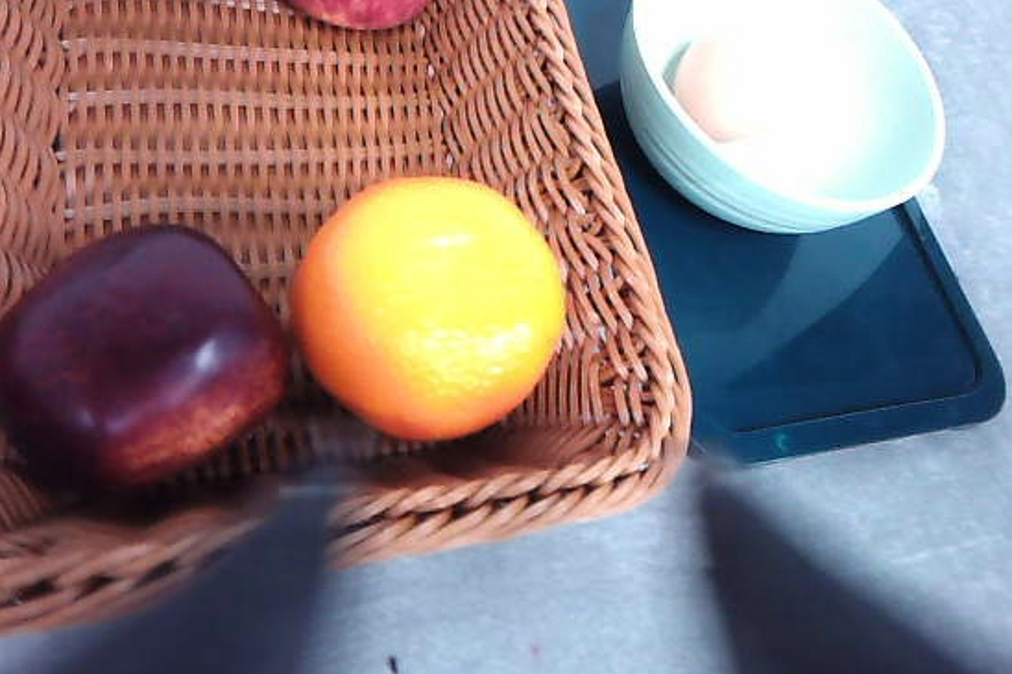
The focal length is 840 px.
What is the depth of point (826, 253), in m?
0.369
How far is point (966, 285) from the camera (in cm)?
39.3
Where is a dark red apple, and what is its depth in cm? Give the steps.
Position in the image: (141, 355)
Edges: (61, 262), (202, 459)
Size in pixels = sqrt((202 - 61)^2 + (459 - 262)^2) = 242 px
Real size ≈ 5.6 cm
Distance = focal length * real size / size in pixels = 840 * 5.6 / 242 = 19.4 cm
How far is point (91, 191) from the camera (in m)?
0.263
